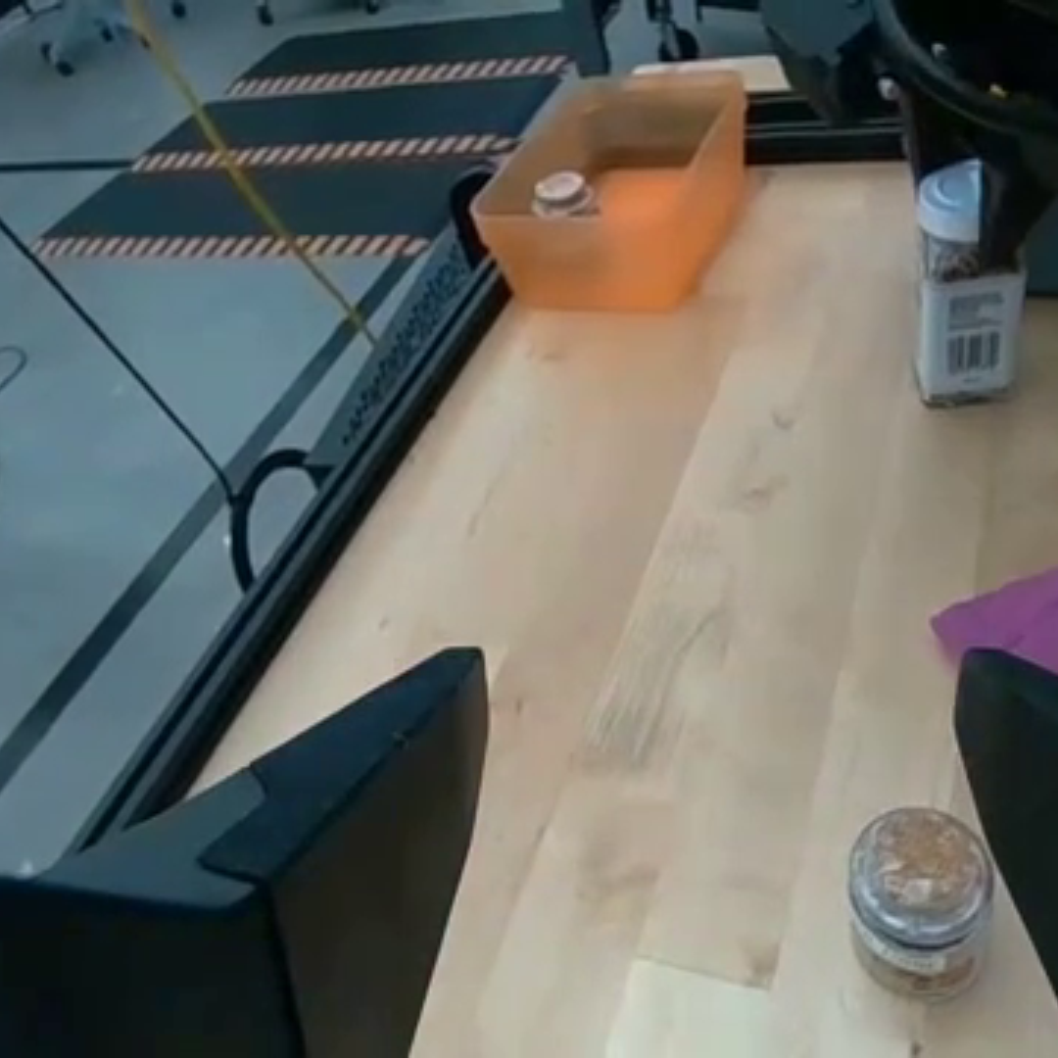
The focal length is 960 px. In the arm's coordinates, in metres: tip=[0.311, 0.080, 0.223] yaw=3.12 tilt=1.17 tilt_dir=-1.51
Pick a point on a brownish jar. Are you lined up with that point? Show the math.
Brownish jar: pixel (921, 894)
Going straight down, the gripper lands: below the image
Offset right in the image ≈ 0.036 m
Offset up in the image ≈ 0.055 m
Image right, in the arm's axes = (cos(yaw), sin(yaw)) = (cos(3.12), sin(3.12)) = (-1.000, 0.022)
Image up, in the arm's axes = (-sin(yaw), cos(yaw)) = (-0.022, -1.000)
Move = offset right × image right + offset up × image up = 0.036 × (-1.000, 0.022) + 0.055 × (-0.022, -1.000) = (-0.037, -0.054) m
Target = tip + move = (0.311, 0.080) + (-0.037, -0.054) = (0.274, 0.026) m
Distance to move = √((-0.037)² + (-0.054)²) = 0.065 m
Lined up (within 0.02 m)? 0.065 ≥ 0.02, so no
